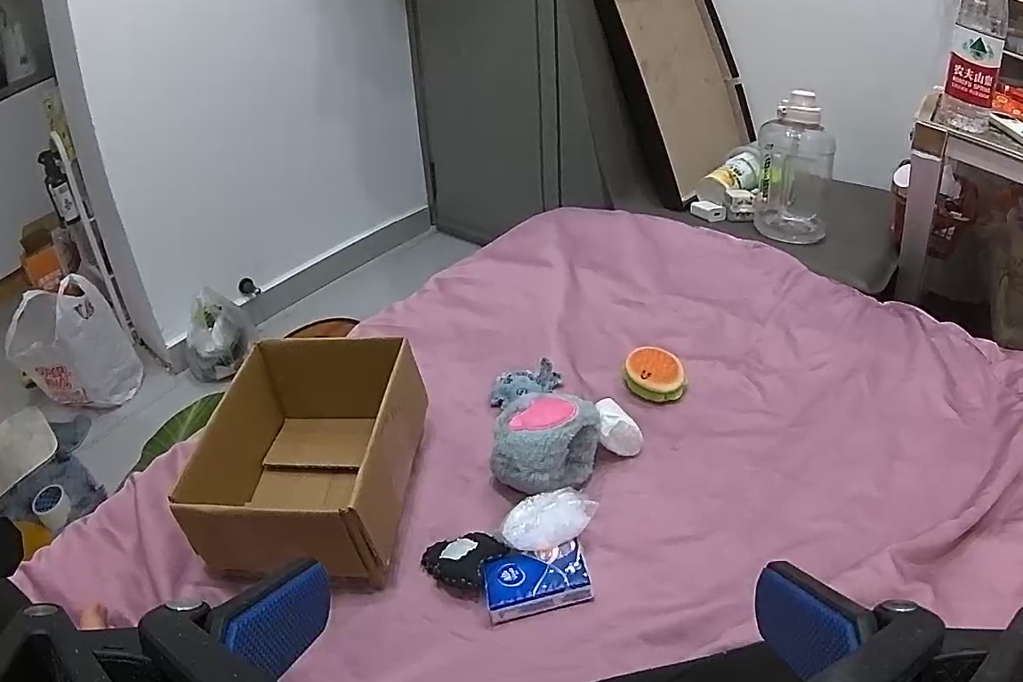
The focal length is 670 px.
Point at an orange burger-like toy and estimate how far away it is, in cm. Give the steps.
Pixel: (656, 374)
Edge pixels: (622, 375), (686, 375)
Size in pixels = 686 - 622 = 64 px
Real size ~ 6.2 cm
Depth = focal length * real size / size in pixels = 670 * 6.2 / 64 = 64.9 cm
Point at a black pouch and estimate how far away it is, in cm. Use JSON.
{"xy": [460, 561], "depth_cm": 47.8}
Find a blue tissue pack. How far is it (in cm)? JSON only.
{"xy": [540, 580], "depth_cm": 45.2}
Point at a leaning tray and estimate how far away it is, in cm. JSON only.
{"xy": [669, 85], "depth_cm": 104.4}
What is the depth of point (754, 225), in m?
0.994
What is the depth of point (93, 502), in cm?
115.6
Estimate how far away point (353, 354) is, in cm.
58.3
